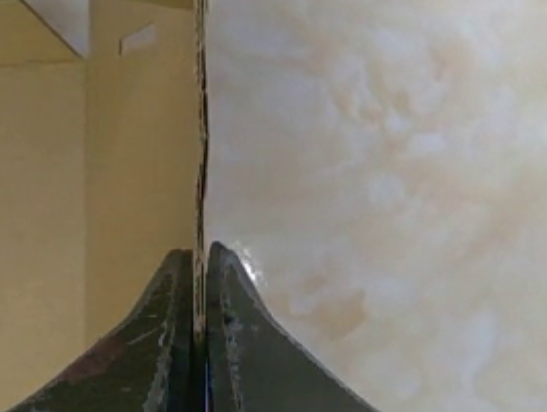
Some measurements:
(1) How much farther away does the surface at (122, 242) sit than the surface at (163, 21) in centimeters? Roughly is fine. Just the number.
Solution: 4
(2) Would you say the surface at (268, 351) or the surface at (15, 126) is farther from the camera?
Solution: surface at (15, 126)
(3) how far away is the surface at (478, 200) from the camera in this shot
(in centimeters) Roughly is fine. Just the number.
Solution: 29
